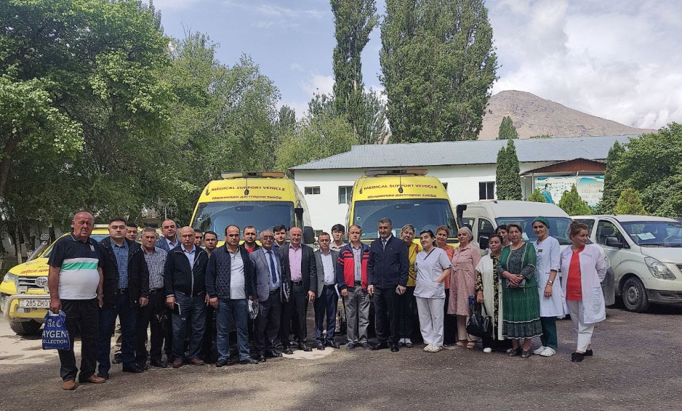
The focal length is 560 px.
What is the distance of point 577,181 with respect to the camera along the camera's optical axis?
34.2 metres

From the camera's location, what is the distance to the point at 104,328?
6672 millimetres

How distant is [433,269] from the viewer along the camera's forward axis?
7707mm

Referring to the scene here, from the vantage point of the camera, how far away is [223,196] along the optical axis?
10.2 meters

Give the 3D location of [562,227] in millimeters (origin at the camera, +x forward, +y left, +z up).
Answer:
(11141, -4373, -427)

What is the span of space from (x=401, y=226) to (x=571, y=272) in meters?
3.41

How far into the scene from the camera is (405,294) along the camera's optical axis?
802 centimetres

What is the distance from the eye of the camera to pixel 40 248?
11.1 m

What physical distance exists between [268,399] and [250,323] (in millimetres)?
2459

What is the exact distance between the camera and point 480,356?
737cm

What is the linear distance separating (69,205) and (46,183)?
90 centimetres

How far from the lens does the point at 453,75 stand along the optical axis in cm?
4228

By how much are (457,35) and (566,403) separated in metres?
40.6

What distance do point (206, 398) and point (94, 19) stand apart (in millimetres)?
13251

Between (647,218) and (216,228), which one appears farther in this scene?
(647,218)

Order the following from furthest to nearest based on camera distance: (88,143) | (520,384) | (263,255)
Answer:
1. (88,143)
2. (263,255)
3. (520,384)

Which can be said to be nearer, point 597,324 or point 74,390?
point 74,390

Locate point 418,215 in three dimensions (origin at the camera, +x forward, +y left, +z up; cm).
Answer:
(1009, -139, -17)

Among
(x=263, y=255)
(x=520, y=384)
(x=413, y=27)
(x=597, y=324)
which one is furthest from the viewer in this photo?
(x=413, y=27)

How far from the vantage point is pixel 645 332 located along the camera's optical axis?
8.71 meters

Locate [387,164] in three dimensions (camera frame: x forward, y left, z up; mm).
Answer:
(39812, -3314, 2891)

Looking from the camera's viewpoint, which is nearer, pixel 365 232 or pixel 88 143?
pixel 365 232

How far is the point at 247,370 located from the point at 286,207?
3.87 metres
